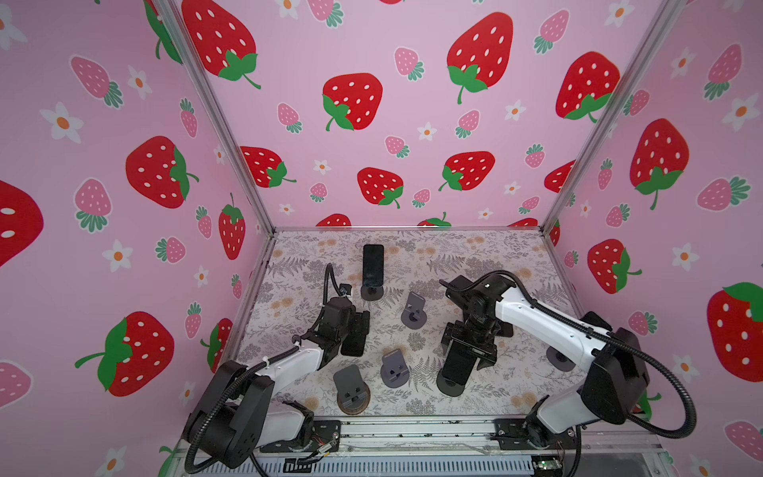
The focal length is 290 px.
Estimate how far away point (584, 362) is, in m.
0.454
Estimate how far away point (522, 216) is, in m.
1.224
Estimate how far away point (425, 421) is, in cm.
78.5
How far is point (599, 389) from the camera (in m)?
0.438
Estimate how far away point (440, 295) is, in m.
1.032
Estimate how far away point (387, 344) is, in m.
0.919
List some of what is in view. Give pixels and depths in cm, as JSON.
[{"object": "back phone on stand", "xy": [373, 255], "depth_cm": 99.1}, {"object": "middle grey round stand", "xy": [414, 316], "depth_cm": 91.4}, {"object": "aluminium base rail", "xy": [502, 443], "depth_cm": 73.8}, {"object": "grey front middle stand", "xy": [394, 372], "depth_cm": 80.7}, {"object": "wooden base grey stand", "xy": [354, 395], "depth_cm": 76.0}, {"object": "back black round stand", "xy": [368, 292], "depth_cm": 103.3}]
